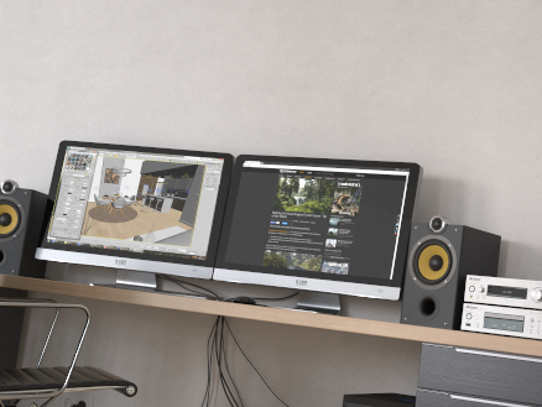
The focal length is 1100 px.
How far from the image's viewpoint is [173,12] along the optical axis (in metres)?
4.28

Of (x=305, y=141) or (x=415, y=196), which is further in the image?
(x=305, y=141)

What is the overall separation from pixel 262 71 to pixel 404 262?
985mm

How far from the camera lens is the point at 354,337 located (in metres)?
3.77

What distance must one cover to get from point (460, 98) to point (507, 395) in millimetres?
1189

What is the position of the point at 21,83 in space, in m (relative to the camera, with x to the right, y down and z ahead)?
(-1.02, -0.49, 4.53)

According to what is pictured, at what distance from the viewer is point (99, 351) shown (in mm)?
4191

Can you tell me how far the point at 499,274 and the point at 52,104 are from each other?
1.95 metres

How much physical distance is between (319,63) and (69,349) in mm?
1448

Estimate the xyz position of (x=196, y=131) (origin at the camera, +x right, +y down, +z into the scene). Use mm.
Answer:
(-281, -271, 4158)

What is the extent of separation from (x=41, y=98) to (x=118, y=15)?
1.52 feet

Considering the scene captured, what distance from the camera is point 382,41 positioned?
389 cm

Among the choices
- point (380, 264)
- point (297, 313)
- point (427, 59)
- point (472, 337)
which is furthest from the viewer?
point (427, 59)

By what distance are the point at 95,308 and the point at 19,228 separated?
16.6 inches

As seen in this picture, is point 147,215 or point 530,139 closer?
point 530,139

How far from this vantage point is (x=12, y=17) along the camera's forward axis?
4.60 metres

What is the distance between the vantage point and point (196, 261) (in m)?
3.91

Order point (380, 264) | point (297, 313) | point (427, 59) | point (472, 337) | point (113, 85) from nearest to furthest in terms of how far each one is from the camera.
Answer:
point (472, 337)
point (297, 313)
point (380, 264)
point (427, 59)
point (113, 85)

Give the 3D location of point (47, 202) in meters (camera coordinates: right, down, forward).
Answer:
(-0.84, -0.01, 4.17)

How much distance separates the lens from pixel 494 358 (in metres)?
2.97

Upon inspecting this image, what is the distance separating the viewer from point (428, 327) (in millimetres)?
3056

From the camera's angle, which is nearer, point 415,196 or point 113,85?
point 415,196

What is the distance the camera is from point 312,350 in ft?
12.6
